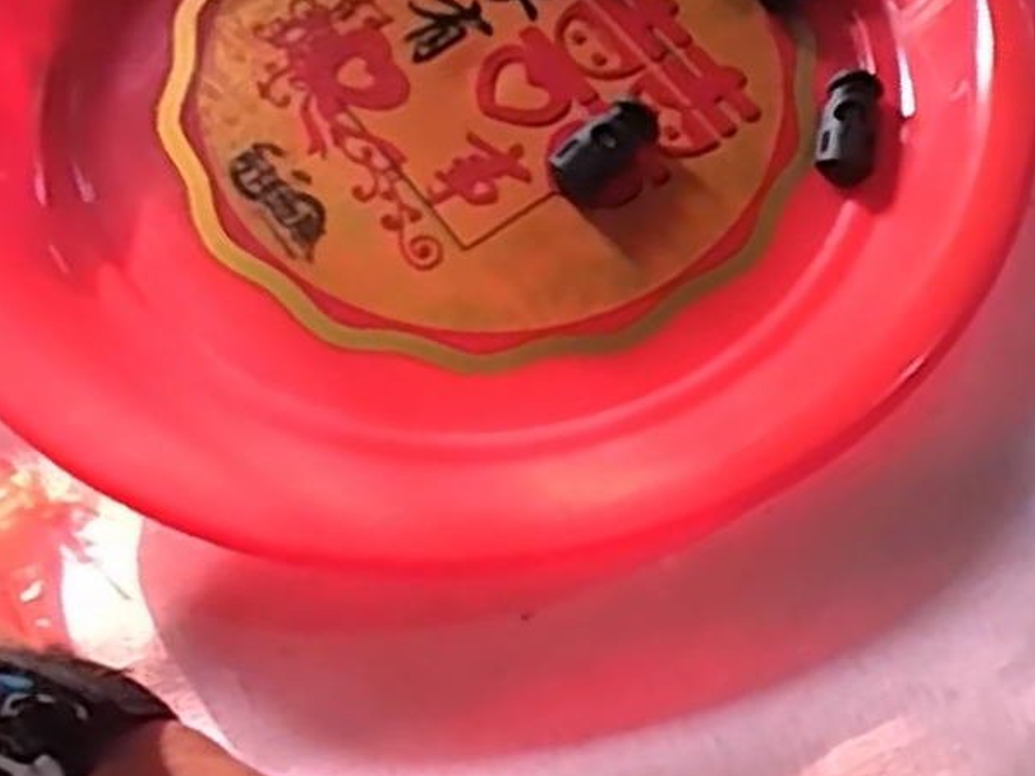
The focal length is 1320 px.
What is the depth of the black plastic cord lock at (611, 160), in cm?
31.1
